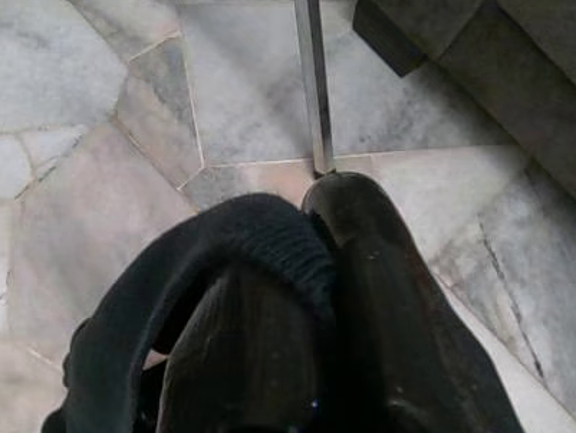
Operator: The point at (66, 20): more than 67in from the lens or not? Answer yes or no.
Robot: No
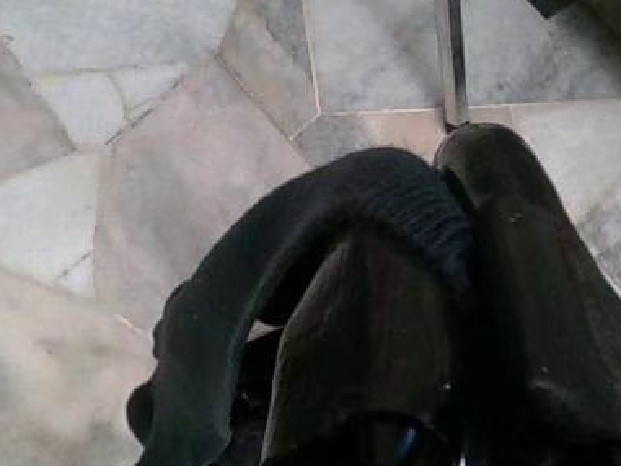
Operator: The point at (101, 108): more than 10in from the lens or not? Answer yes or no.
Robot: Yes
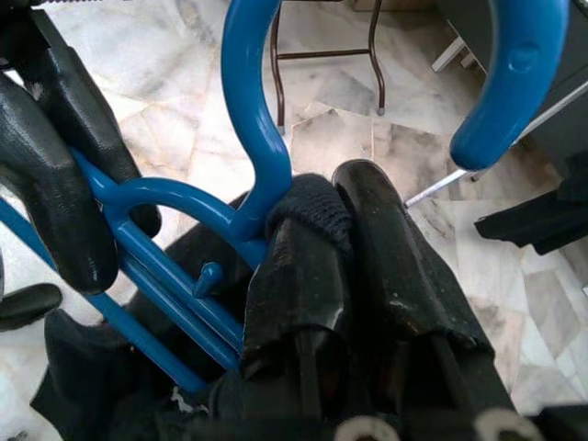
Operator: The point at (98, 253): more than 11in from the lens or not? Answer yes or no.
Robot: No
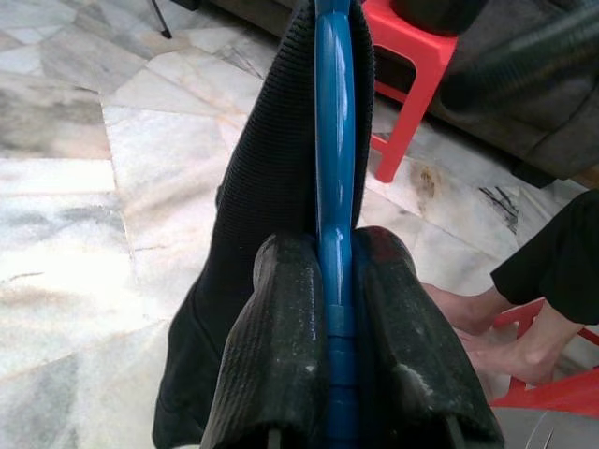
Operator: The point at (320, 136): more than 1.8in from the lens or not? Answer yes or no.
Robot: Yes
